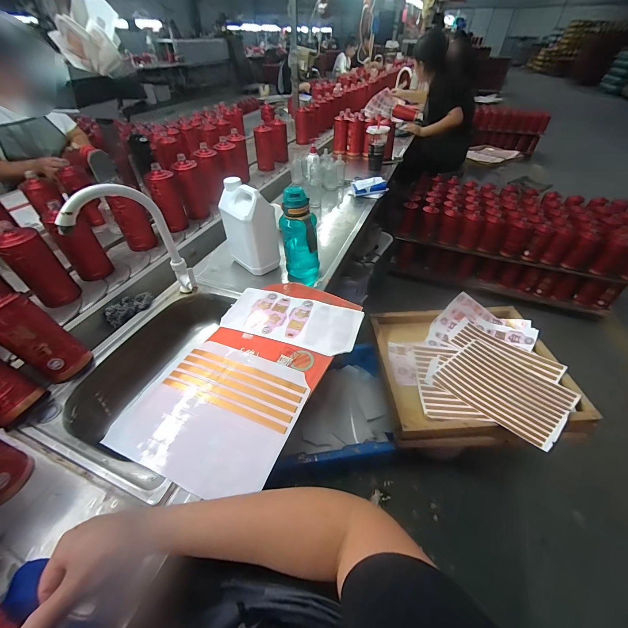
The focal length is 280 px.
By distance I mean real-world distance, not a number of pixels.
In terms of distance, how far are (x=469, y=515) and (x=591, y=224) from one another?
1528 millimetres

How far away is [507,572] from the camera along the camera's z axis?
825 millimetres

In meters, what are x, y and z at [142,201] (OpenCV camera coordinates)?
(-0.376, -0.247, 0.622)

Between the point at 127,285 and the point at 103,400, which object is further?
the point at 127,285

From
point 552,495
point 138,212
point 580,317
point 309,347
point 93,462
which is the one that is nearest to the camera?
point 93,462

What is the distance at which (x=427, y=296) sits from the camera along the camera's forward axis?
2.00m

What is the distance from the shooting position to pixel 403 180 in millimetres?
2428

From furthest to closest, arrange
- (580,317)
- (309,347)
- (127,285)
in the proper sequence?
1. (580,317)
2. (127,285)
3. (309,347)

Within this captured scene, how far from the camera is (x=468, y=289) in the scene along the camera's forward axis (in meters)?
1.83

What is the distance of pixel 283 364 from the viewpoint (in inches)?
23.18

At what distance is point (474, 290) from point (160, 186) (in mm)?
1797

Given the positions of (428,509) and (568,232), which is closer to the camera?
(428,509)

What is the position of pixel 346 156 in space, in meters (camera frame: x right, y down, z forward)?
(0.207, -0.990, 1.787)

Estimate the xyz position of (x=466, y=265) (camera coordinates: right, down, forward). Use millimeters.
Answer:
(933, -298, 1734)

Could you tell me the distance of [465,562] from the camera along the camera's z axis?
0.88 m

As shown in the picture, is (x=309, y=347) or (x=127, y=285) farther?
(x=127, y=285)

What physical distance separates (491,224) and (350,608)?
5.777 ft

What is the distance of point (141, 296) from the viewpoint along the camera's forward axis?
75.2cm

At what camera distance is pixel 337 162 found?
1.30 meters

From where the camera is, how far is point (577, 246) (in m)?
1.41

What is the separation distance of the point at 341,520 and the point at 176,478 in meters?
0.29

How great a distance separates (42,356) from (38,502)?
0.25 metres

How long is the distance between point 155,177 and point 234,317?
59.7cm
